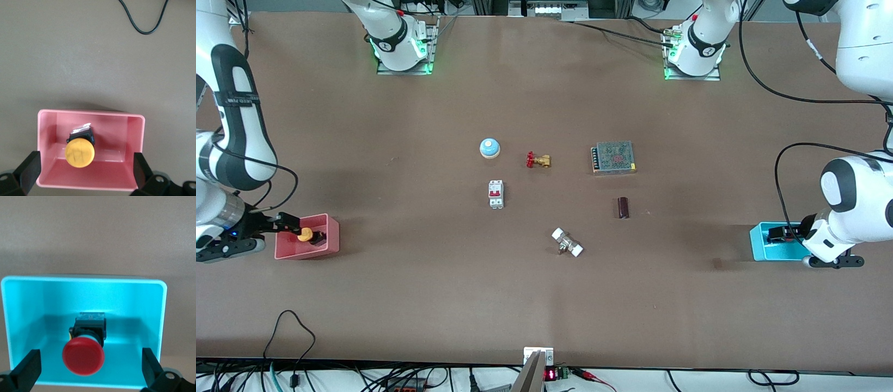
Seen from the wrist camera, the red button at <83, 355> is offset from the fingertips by 0.7 cm left.
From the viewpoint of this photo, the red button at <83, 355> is 15.1 cm away.
